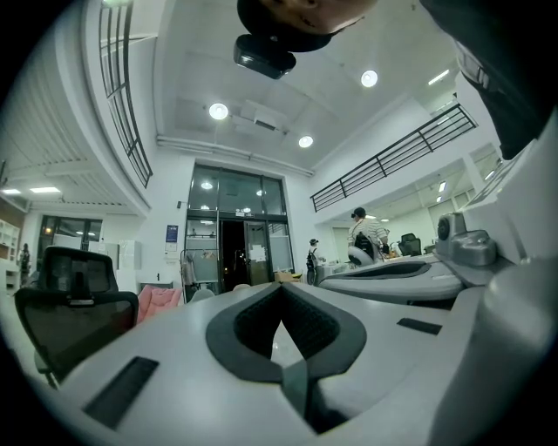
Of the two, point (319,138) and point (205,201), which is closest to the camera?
point (205,201)
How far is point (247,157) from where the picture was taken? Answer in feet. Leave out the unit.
14.7
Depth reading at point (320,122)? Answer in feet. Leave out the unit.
14.1
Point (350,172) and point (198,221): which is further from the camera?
point (350,172)
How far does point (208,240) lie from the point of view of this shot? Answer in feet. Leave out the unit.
11.6
